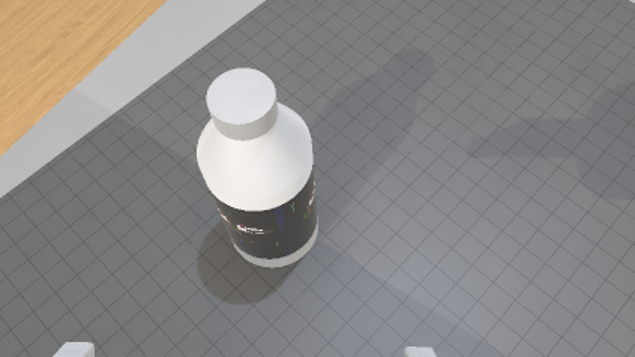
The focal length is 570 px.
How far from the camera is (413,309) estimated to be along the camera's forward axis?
0.34 meters

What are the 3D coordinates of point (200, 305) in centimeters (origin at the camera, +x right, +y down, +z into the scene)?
(-7.1, 7.7, 34.4)

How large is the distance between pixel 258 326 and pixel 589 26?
0.34m

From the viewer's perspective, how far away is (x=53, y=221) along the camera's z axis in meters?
0.37

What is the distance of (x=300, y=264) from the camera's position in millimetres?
354

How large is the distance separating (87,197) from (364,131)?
194mm

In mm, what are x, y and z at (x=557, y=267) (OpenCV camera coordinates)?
(147, 55, 347)

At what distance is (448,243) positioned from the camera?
1.171 ft

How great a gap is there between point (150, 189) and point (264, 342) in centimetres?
13.1

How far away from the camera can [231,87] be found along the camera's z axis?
9.70 inches

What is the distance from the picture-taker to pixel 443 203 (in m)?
0.37

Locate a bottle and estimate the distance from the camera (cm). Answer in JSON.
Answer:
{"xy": [258, 168], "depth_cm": 26.0}

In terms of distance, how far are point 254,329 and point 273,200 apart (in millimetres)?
102

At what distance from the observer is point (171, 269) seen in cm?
35.5

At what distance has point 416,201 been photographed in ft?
1.22
